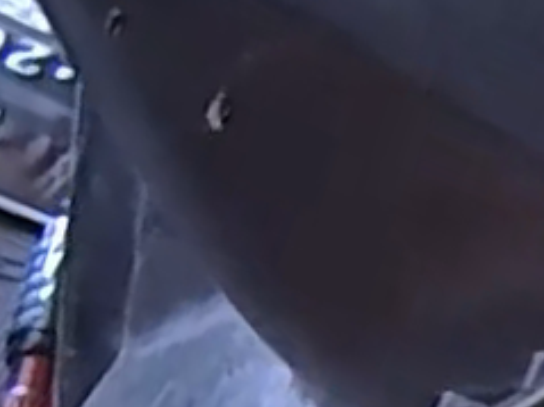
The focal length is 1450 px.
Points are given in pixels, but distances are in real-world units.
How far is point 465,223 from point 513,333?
0.016 metres

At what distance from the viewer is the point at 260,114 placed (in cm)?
17.6

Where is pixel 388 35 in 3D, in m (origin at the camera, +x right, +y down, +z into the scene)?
(0.013, -0.018, 0.157)

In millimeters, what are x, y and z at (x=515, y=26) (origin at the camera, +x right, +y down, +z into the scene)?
(26, -19, 153)

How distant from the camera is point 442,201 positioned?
0.172 metres

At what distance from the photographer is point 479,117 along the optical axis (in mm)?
159

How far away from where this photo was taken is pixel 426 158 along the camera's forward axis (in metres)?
0.169

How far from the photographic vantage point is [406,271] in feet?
0.606

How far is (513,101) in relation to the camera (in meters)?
0.157

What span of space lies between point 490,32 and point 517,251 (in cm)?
2.8

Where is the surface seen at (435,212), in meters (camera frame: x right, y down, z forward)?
(0.020, 0.001, 0.174)

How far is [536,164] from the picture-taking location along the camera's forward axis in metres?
0.160

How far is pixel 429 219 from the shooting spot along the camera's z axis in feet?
0.574

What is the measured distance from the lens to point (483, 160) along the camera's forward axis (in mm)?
164
